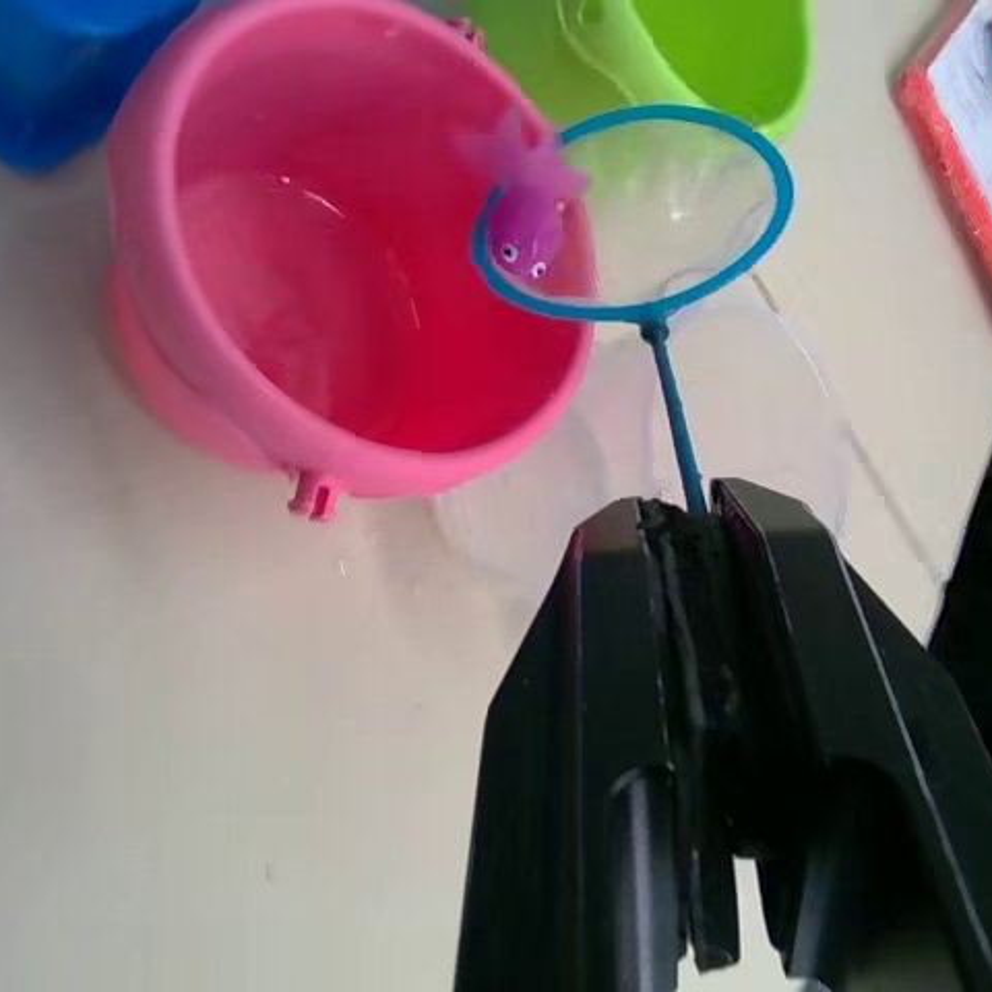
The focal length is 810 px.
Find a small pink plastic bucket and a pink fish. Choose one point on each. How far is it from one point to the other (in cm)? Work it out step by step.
Small pink plastic bucket: pixel (311, 325), depth: about 23.4 cm
Pink fish: pixel (534, 176), depth: about 19.4 cm
Difference in the image plane: about 7.4 cm
Depth difference = 23.4 - 19.4 = 4.0 cm
Distance = sqrt(difference in the image plane^2 + depth difference^2) = sqrt(7.4^2 + 4.0^2) = 8.4 cm
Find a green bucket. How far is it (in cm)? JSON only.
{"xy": [585, 56], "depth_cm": 24.2}
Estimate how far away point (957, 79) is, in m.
0.560
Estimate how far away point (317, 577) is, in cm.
24.1
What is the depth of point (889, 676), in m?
0.063
